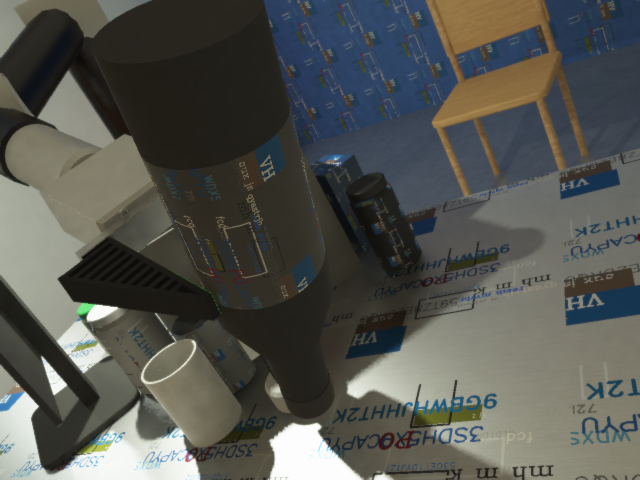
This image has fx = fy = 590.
- Say the depth of the mug @ column 192, row 393. Measure in centimetres.
= 70.7
- Straight-line distance, the monitor @ column 31, row 375 to the can @ column 218, row 350? Measure in centimetres.
= 22.9
- Which of the monitor @ column 31, row 375 and the bottle @ column 229, row 174 is the camera farther from?
= monitor
- Camera distance of the point at column 310, row 118? Measure in centimetres.
= 448.2
- how far apart the mug @ column 192, row 393 and the bottle @ column 229, row 174
Measure in centimetres.
= 55.6
- Tell me: the point at column 517, row 49 or the can @ column 218, row 350, which is nearer the camera?
= can @ column 218, row 350
- At what distance from the camera does the point at column 405, row 189 appear? Measure in centimetres.
= 302.3
